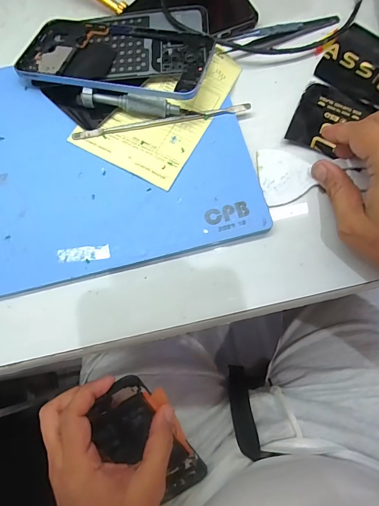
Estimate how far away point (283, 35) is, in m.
0.330
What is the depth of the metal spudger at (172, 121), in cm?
31.2
